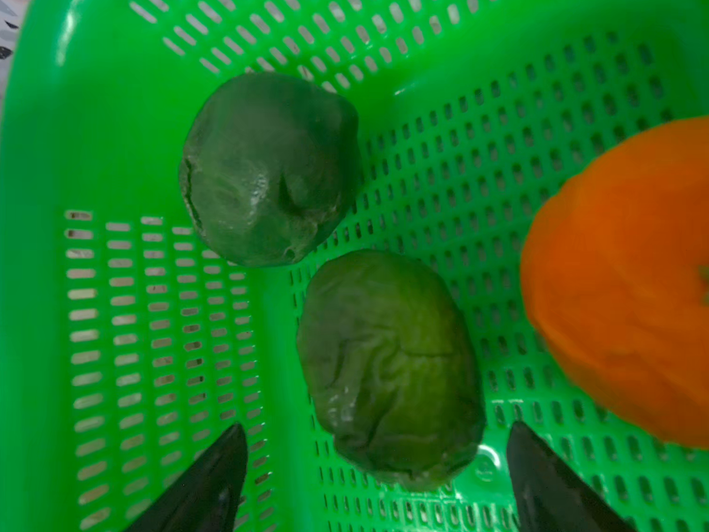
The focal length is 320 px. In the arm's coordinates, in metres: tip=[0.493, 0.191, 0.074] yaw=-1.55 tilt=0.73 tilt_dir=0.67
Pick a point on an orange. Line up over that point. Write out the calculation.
Orange: at (686, 281)
Going straight down, the gripper lands at: (374, 440)
Error right in the picture ≈ 0.071 m
Error up in the picture ≈ 0.043 m
Picture right, in the arm's axes = (cos(yaw), sin(yaw)) = (cos(-1.55), sin(-1.55)) = (0.021, -1.000)
Picture up, in the arm's axes = (-sin(yaw), cos(yaw)) = (1.000, 0.021)
Move = error right × picture right + error up × picture up = 0.071 × (0.021, -1.000) + 0.043 × (1.000, 0.021) = (0.044, -0.070) m
New position = tip + move = (0.493, 0.191) + (0.044, -0.070) = (0.537, 0.121) m
Distance to move = √(0.044² + (-0.070)²) = 0.083 m
Lined up before moving (within 0.02 m)? 0.083 ≥ 0.02, so no
